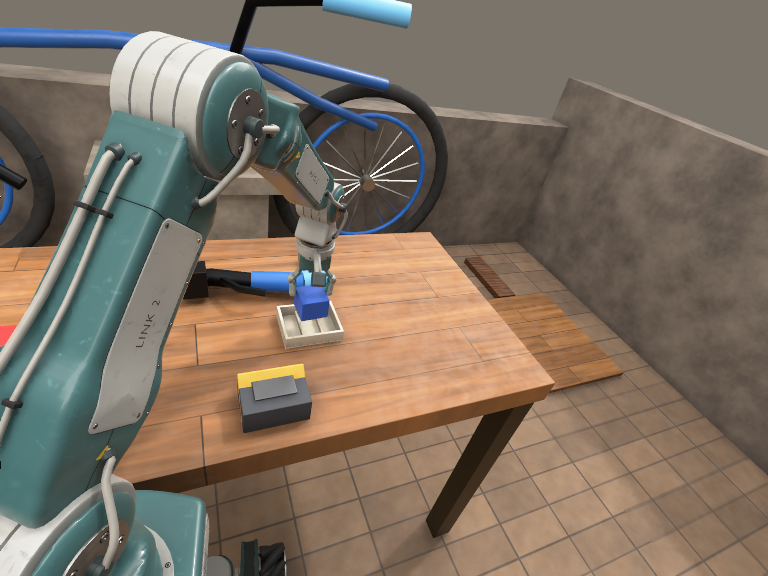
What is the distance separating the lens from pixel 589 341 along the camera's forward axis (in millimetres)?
2266

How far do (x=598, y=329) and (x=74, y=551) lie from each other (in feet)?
8.497

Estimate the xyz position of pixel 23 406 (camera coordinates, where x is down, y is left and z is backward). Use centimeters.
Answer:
(7.7, 23.5, -27.0)

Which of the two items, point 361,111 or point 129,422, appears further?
point 361,111

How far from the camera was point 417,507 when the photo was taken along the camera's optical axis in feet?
4.629

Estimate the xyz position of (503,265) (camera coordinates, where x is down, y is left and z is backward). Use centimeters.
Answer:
(-15.2, -80.7, -279.5)

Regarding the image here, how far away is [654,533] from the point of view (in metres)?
1.498

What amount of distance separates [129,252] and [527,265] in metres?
2.822

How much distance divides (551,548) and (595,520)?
23.1cm

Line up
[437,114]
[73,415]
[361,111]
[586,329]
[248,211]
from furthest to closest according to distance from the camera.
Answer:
[586,329]
[437,114]
[361,111]
[248,211]
[73,415]

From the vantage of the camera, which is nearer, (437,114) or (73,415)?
(73,415)

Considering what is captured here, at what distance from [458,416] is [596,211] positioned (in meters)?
2.113

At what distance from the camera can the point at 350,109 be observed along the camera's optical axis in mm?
2026

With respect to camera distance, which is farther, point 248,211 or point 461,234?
point 461,234

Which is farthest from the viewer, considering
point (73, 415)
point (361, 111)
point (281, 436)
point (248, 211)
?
point (361, 111)

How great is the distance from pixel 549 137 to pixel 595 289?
98.5 cm

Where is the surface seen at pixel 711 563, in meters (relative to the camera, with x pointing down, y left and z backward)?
(0.965, -1.147, -1.450)

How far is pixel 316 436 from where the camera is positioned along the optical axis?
0.690 m

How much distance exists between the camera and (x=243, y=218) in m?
1.855

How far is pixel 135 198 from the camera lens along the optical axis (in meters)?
0.296

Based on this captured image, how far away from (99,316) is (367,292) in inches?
29.49

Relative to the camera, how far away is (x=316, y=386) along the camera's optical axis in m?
0.769

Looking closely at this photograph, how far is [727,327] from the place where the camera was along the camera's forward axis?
6.229 ft
